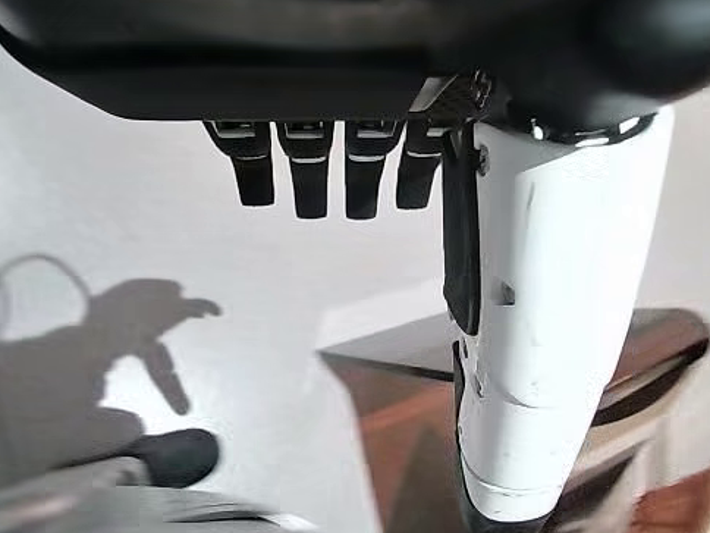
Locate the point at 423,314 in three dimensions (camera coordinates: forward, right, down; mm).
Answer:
(746, 105, 75)

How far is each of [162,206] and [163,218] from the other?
17 mm

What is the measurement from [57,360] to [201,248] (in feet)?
0.674

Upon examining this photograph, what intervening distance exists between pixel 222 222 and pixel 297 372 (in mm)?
227

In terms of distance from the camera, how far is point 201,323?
599mm

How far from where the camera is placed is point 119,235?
1.909ft

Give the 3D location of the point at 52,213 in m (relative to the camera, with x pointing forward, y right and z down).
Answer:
(0.554, -0.362, -0.063)

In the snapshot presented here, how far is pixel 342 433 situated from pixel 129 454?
0.849 ft

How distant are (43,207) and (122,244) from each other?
0.097 meters

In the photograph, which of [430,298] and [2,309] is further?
[430,298]

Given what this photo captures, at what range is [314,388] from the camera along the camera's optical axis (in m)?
0.642

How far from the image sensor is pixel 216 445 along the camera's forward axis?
22.59 inches

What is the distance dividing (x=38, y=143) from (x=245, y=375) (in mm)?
384

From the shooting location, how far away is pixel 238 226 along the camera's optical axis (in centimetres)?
65.5

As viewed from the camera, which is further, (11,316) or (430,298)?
(430,298)

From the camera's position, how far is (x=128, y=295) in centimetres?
56.9

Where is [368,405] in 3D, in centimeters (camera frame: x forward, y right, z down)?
(66.7, 1.8, 19.2)

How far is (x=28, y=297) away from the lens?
525 millimetres

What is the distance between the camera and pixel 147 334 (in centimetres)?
56.9

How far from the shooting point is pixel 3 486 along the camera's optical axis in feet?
1.589
